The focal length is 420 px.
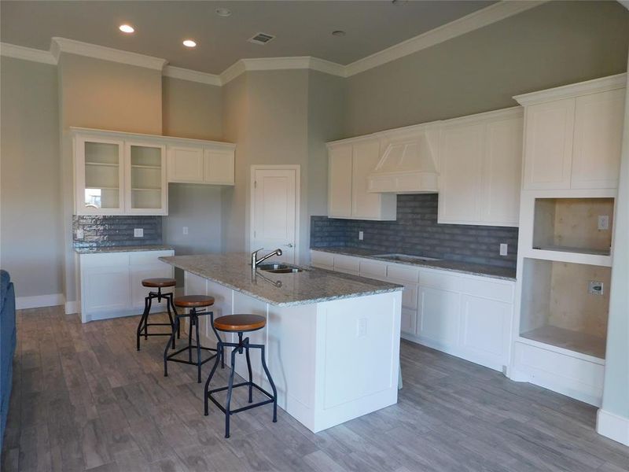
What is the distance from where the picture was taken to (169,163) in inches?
228

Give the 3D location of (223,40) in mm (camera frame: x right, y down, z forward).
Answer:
(-1109, -2386, 5098)

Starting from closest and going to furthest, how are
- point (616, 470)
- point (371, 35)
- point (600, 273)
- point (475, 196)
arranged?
point (616, 470) → point (600, 273) → point (475, 196) → point (371, 35)

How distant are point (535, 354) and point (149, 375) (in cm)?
325

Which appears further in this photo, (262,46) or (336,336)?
(262,46)

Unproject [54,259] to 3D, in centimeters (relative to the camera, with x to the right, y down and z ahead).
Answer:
(-363, 32, 583)

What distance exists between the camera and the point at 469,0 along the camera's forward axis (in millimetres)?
4020

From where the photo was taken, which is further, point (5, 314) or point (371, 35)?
point (371, 35)

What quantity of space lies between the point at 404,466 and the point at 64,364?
312 cm

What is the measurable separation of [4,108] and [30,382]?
388 centimetres

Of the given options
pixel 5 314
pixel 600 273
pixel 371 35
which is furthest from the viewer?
pixel 371 35

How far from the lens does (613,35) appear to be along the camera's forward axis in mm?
3381

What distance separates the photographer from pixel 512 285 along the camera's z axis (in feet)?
11.8

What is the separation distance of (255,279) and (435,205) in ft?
8.54

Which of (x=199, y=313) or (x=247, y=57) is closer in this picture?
(x=199, y=313)

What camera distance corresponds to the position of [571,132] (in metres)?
3.18

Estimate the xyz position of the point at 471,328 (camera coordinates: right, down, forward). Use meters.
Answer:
(1.48, 0.87, 3.93)

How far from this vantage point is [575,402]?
3.20 m

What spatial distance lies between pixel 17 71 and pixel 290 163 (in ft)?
12.3

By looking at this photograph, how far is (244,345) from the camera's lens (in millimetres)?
2811

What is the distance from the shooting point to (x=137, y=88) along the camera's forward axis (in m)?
5.71

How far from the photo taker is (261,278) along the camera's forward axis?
3250mm

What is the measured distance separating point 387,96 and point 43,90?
4595mm
